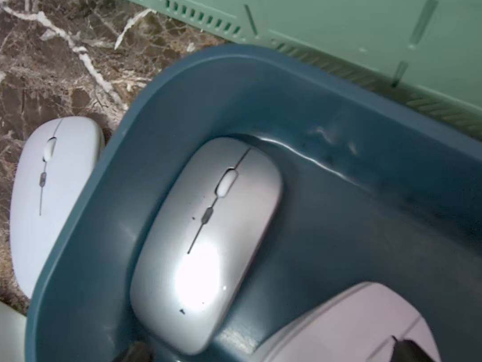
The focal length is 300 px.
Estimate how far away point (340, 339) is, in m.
0.133
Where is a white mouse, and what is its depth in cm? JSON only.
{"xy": [63, 148], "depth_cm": 18.2}
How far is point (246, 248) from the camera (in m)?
0.149
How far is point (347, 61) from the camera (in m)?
0.151
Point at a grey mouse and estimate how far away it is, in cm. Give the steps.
Position in the image: (218, 209)
Opposite edges: (154, 219), (249, 265)
Size in the image = √((249 - 154)² + (265 - 219)²) = 106 px
True size ≈ 5.6 cm
Distance = focal length × true size / size in the image = 300 × 5.6 / 106 = 15.8 cm
